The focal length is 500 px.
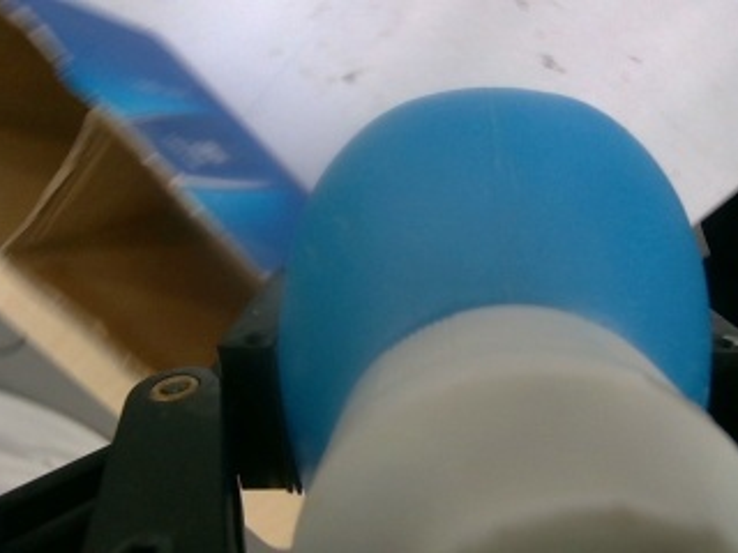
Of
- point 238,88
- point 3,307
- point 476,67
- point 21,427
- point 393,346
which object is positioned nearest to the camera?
point 393,346

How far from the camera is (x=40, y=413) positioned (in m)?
1.370

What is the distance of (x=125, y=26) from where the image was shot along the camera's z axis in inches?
14.03

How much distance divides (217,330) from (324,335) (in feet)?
0.924

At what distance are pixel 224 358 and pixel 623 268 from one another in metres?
0.072

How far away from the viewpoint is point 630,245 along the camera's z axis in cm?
7.9

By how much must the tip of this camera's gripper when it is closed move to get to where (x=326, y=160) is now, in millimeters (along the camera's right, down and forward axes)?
(-52, -97, 279)

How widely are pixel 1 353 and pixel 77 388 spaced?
207mm

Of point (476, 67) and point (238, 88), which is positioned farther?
point (238, 88)

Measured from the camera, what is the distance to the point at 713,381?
8.7 centimetres

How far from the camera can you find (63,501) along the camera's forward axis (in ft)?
0.263

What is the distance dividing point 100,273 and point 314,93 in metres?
0.192

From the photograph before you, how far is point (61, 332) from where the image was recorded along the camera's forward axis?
19.73 inches

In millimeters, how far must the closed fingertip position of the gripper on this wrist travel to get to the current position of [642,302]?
43

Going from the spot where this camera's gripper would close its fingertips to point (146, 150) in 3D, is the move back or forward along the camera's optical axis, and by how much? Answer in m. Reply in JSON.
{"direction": "forward", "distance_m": 0.130}

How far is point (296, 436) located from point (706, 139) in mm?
377

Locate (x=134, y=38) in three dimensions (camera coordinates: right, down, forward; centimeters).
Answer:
(-15.6, -16.0, 34.9)

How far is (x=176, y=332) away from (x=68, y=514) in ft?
0.831

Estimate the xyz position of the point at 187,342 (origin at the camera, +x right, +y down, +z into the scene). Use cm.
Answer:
(-11.1, 4.1, 32.0)

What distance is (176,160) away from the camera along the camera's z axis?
0.259 meters

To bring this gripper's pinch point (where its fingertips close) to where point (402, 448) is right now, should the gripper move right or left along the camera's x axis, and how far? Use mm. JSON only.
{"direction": "left", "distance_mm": 17}

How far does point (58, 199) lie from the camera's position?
10.57 inches

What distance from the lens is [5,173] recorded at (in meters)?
0.316

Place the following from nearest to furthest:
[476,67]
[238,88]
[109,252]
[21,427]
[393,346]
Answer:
[393,346] → [109,252] → [476,67] → [238,88] → [21,427]

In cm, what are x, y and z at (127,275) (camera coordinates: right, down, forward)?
(-14.9, -0.1, 32.7)

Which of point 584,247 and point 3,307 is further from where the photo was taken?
point 3,307

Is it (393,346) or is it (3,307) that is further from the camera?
(3,307)
